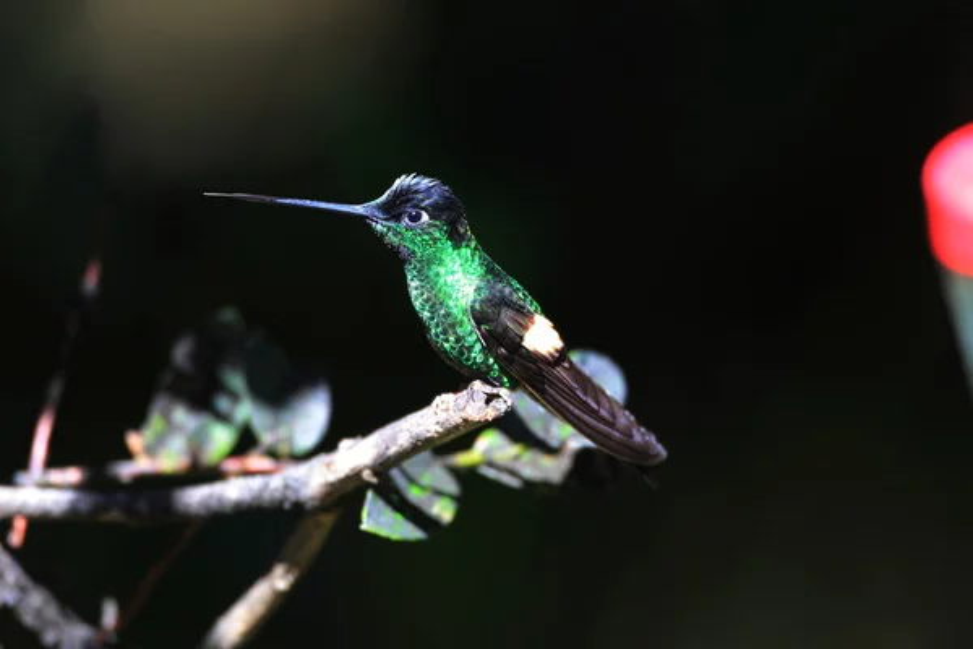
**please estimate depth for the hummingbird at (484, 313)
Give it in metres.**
It's roughly 0.308 m from the lens.

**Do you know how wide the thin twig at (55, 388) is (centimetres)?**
Just about 0.3 cm.

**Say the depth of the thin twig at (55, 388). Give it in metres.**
Approximately 0.412 m.

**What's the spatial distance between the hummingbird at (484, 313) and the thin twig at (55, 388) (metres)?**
It's about 0.155 m.

